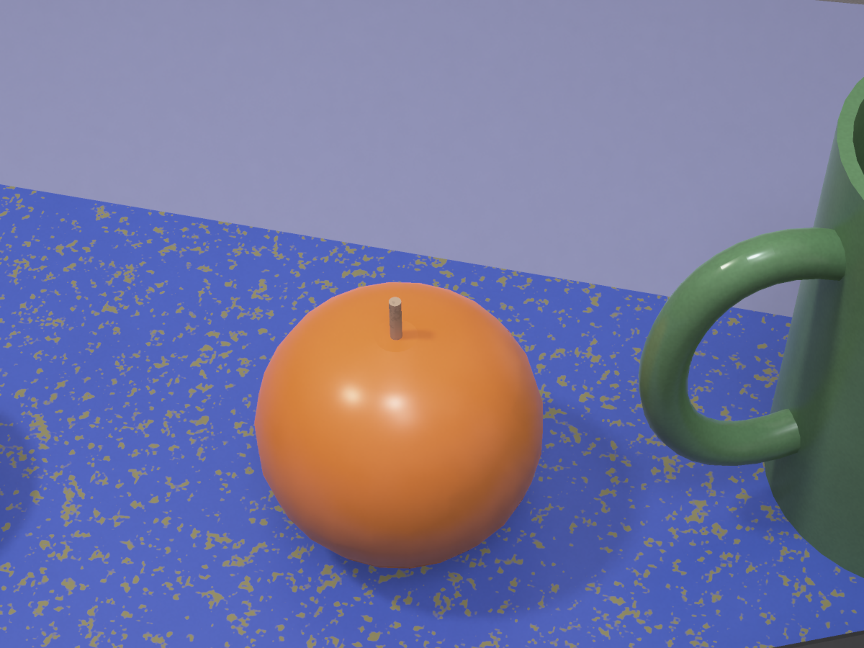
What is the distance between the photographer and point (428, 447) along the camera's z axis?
32.0 centimetres

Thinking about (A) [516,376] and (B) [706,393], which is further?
(B) [706,393]

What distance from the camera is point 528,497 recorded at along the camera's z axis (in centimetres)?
37.1

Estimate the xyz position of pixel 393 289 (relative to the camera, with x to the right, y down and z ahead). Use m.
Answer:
(-0.008, -0.007, 0.342)

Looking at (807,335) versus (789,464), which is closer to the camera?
(807,335)

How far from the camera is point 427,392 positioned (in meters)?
0.321

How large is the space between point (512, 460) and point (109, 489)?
0.102m

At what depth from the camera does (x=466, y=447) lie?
1.056ft

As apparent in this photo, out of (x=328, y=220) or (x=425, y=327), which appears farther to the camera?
(x=328, y=220)

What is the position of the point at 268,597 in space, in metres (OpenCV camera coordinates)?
(-0.036, 0.060, 0.354)

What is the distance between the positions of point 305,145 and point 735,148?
120 millimetres

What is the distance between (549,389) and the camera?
0.393 meters

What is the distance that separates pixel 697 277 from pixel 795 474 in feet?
0.227

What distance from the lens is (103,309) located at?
412mm

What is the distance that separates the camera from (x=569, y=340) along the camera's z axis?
403 millimetres

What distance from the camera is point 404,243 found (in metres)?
0.428

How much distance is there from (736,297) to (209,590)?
13.3cm

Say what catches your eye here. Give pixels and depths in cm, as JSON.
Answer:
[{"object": "mug", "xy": [812, 364], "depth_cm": 33.3}]
